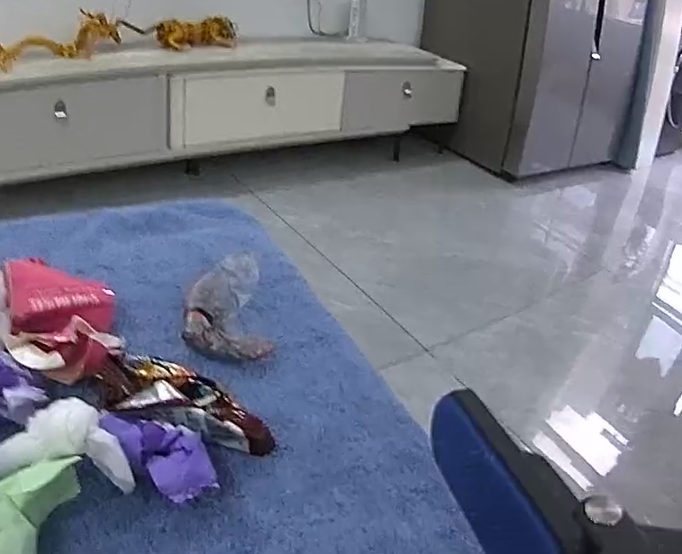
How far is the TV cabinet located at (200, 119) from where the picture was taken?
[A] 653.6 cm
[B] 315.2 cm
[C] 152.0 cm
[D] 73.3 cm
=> C
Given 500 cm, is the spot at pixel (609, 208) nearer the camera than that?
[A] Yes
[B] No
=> A
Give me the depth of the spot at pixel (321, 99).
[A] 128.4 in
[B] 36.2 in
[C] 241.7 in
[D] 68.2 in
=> D
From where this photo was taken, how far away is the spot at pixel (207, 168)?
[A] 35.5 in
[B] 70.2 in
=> B
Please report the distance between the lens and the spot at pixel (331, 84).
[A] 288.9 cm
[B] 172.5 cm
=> B
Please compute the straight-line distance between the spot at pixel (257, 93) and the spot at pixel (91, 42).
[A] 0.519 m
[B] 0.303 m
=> A
